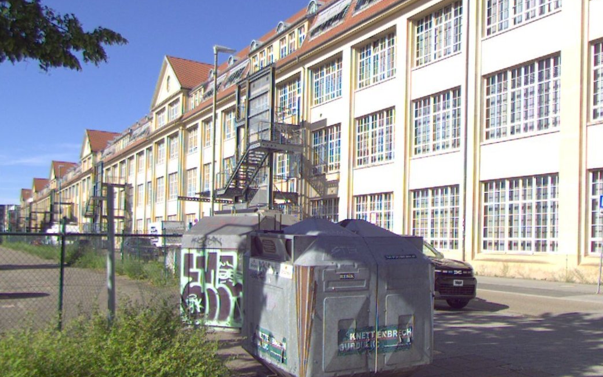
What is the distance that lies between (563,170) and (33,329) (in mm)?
22295

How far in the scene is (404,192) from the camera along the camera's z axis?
34683mm

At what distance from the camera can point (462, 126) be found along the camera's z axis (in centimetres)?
2992

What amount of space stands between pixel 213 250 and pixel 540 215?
21.5 meters

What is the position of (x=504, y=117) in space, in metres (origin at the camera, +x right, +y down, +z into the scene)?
(10.06, -3.35, 28.30)

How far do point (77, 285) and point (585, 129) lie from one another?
68.2ft

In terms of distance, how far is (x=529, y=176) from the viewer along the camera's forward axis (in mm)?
26644

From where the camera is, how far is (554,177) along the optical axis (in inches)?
977

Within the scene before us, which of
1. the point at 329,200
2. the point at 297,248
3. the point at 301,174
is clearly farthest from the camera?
the point at 301,174

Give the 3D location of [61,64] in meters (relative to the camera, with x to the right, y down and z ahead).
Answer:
(-1.83, -0.91, 4.52)

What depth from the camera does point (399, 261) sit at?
17.7ft

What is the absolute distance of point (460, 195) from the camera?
97.1ft

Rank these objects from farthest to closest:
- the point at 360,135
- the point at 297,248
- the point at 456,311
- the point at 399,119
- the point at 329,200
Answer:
1. the point at 329,200
2. the point at 360,135
3. the point at 399,119
4. the point at 456,311
5. the point at 297,248

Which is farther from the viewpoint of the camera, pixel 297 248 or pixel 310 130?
pixel 310 130

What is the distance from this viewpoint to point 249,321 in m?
5.75

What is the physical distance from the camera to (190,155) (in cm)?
6956

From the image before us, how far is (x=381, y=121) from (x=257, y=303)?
33.1 meters

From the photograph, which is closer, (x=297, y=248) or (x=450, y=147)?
(x=297, y=248)

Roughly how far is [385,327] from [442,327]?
4.33 m

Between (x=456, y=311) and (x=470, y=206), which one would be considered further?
(x=470, y=206)

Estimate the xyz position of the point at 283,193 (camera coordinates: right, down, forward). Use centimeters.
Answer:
(-141, 41, 4571)

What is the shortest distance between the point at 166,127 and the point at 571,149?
5960 cm

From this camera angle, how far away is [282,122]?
45.9 metres
